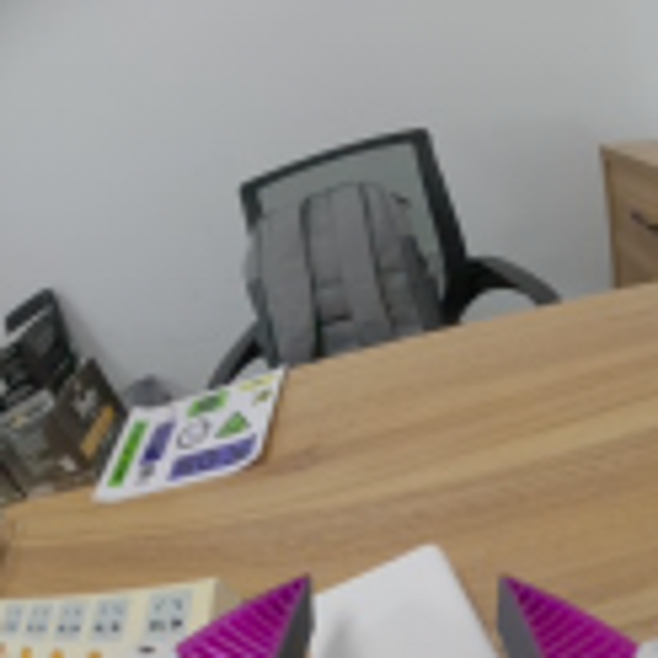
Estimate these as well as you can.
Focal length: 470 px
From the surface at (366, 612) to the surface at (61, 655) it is 206 mm.
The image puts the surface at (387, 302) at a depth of 791 mm.
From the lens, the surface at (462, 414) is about 319 mm away.
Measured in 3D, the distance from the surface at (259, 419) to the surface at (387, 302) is 441 mm.
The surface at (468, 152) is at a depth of 1349 mm.
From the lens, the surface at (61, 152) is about 1378 mm away.
